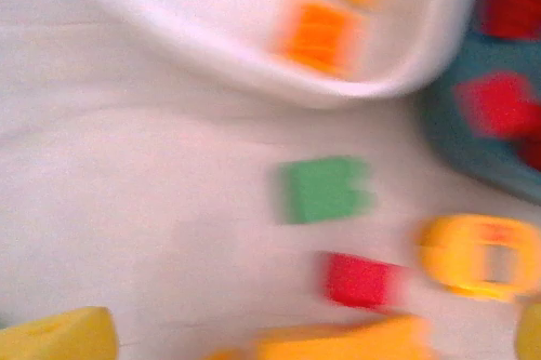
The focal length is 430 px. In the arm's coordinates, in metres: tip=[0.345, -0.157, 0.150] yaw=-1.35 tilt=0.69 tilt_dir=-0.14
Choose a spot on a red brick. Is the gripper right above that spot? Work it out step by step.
Red brick: pixel (361, 281)
Where the gripper would land: (243, 285)
Gap right in the image ≈ 0.052 m
Gap up in the image ≈ 0.003 m
Image right, in the arm's axes = (cos(yaw), sin(yaw)) = (cos(-1.35), sin(-1.35)) = (0.219, -0.976)
Image up, in the arm's axes = (-sin(yaw), cos(yaw)) = (0.976, 0.219)
Move = gap right × image right + gap up × image up = 0.052 × (0.219, -0.976) + 0.003 × (0.976, 0.219) = (0.014, -0.050) m
New position = tip + move = (0.345, -0.157) + (0.014, -0.050) = (0.359, -0.207) m
Length of the move = √(0.014² + (-0.050)²) = 0.052 m
Lined up (within 0.02 m)? 0.052 ≥ 0.02, so no
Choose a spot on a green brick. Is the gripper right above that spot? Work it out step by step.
Green brick: pixel (324, 189)
Where the gripper would land: (243, 285)
Gap right in the image ≈ 0.038 m
Gap up in the image ≈ 0.048 m
Image right, in the arm's axes = (cos(yaw), sin(yaw)) = (cos(-1.35), sin(-1.35)) = (0.219, -0.976)
Image up, in the arm's axes = (-sin(yaw), cos(yaw)) = (0.976, 0.219)
Move = gap right × image right + gap up × image up = 0.038 × (0.219, -0.976) + 0.048 × (0.976, 0.219) = (0.055, -0.027) m
New position = tip + move = (0.345, -0.157) + (0.055, -0.027) = (0.400, -0.184) m
Length of the move = √(0.055² + (-0.027)²) = 0.061 m
Lined up (within 0.02 m)? 0.061 ≥ 0.02, so no
